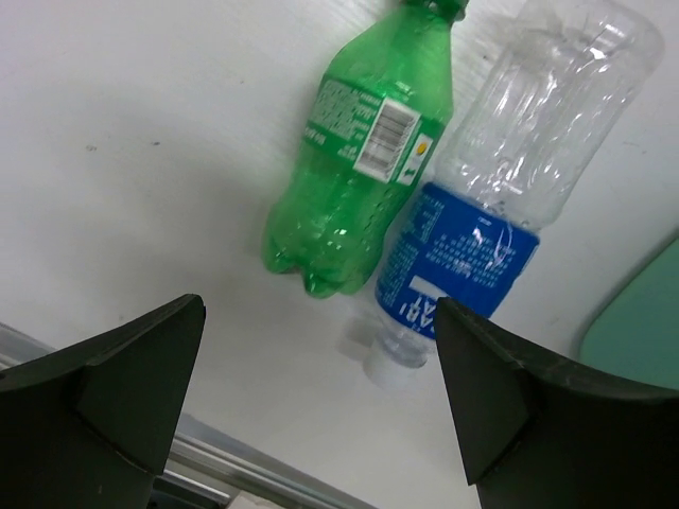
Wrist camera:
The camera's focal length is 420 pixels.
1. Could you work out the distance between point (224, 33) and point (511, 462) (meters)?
0.218m.
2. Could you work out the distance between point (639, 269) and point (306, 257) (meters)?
0.217m.
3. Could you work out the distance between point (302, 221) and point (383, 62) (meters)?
0.076m.
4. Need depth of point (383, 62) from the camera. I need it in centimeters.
16.7cm.
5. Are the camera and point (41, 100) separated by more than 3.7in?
Yes.
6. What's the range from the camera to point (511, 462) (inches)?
3.3in.
